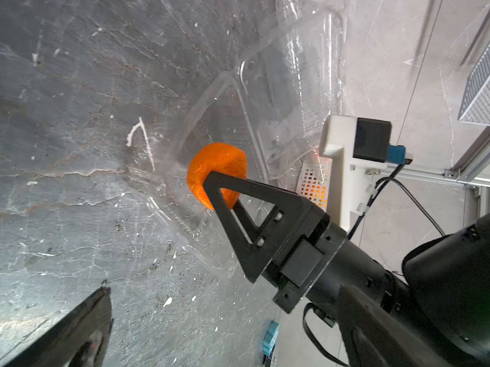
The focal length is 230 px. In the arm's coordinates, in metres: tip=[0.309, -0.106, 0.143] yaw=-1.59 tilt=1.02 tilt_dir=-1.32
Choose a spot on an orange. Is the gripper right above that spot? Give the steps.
Orange: pixel (218, 160)
Where the gripper would land: (70, 224)
Gap right in the picture ≈ 0.088 m
Gap up in the picture ≈ 0.036 m
Picture right, in the arm's axes = (cos(yaw), sin(yaw)) = (cos(-1.59), sin(-1.59)) = (-0.019, -1.000)
Picture up, in the arm's axes = (-sin(yaw), cos(yaw)) = (1.000, -0.019)
Move = gap right * picture right + gap up * picture up = 0.088 * (-0.019, -1.000) + 0.036 * (1.000, -0.019) = (0.034, -0.089) m
Target = tip + move = (0.309, -0.106) + (0.034, -0.089) = (0.343, -0.195) m
Distance to move = sqrt(0.034^2 + (-0.089)^2) = 0.095 m
Lined up (within 0.02 m)? 0.095 >= 0.02, so no
